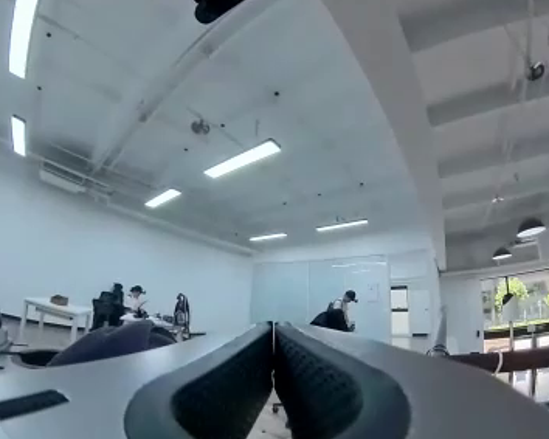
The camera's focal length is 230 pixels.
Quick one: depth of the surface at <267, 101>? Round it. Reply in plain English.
By my estimate, the surface at <267, 101> is 9 feet from the camera.

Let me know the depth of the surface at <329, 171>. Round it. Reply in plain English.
The distance between the camera and the surface at <329, 171> comes out to 14 feet.

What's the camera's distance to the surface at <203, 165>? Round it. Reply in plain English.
The photo places the surface at <203, 165> at a depth of 14 feet.

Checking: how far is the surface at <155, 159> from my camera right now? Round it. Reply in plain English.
The camera sees the surface at <155, 159> at a depth of 14 feet.

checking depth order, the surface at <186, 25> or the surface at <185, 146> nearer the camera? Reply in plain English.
Comparing the surface at <186, 25> and the surface at <185, 146>, the smaller distance from the camera belongs to the surface at <186, 25>.

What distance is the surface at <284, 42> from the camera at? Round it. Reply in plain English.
The distance from the camera to the surface at <284, 42> is 7 feet.

